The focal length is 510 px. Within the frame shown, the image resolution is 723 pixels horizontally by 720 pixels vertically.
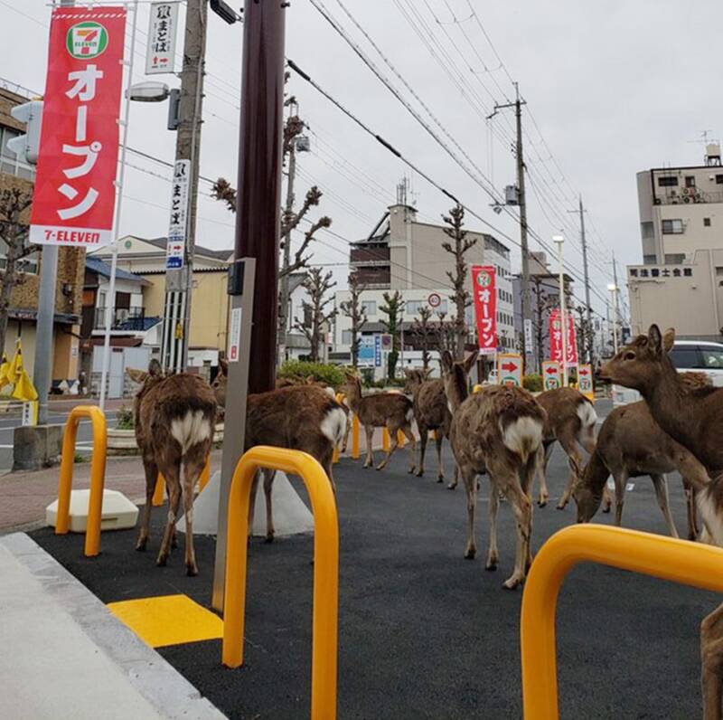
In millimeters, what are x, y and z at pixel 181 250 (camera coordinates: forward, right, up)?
(6699, -2373, 1445)

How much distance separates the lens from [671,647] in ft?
9.59

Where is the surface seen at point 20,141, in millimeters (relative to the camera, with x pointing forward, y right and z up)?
(7984, -5351, 3423)

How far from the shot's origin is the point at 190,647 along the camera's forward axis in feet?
9.25

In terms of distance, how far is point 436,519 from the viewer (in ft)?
19.4

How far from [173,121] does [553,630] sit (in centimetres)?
738

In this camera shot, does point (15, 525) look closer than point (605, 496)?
Yes

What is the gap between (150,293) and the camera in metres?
37.8

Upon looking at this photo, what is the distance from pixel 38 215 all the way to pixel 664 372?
24.0 feet

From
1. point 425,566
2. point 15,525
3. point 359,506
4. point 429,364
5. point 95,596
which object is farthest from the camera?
point 429,364

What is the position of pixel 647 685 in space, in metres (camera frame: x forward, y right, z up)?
(2.52, 1.41, -1.61)

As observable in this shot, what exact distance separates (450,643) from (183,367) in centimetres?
519

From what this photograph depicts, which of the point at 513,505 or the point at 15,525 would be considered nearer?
the point at 513,505

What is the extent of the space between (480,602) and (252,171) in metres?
4.25

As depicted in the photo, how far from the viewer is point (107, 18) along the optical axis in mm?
7004

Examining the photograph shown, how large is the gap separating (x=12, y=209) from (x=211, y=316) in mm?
18206

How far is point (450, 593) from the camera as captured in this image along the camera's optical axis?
3688mm

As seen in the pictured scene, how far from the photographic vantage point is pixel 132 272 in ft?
128

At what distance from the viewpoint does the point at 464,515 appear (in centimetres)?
614

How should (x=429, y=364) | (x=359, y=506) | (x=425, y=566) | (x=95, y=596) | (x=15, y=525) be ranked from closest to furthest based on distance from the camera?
1. (x=95, y=596)
2. (x=425, y=566)
3. (x=15, y=525)
4. (x=359, y=506)
5. (x=429, y=364)

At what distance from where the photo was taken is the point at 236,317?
3516mm

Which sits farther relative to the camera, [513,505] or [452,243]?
[452,243]

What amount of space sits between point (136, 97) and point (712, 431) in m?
8.13
